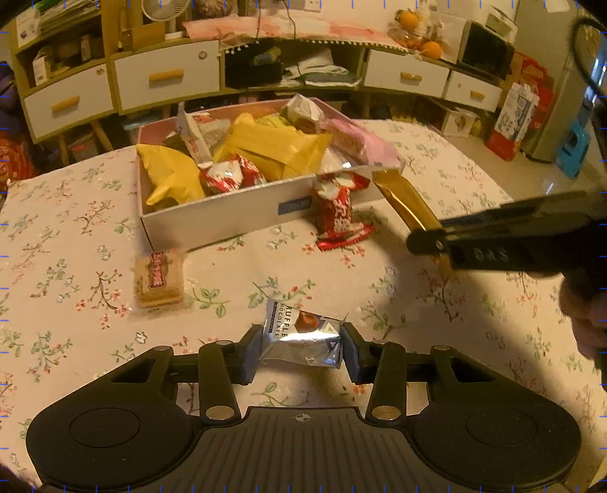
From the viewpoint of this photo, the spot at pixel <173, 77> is 736 mm away.
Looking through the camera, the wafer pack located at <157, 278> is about 183 mm away.
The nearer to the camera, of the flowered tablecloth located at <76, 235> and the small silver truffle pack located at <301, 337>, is the small silver truffle pack.
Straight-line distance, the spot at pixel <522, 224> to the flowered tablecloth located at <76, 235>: 370 mm.
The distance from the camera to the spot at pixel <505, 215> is 186 mm.
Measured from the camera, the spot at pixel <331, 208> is 228 mm away.
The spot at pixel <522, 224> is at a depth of 113 mm.
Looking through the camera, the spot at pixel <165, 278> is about 184 mm away.
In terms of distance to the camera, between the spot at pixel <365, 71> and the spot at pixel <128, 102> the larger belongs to the spot at pixel <365, 71>.
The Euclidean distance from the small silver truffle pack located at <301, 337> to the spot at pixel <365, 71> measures 1149 mm.
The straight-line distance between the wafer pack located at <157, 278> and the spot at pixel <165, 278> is 7 mm.
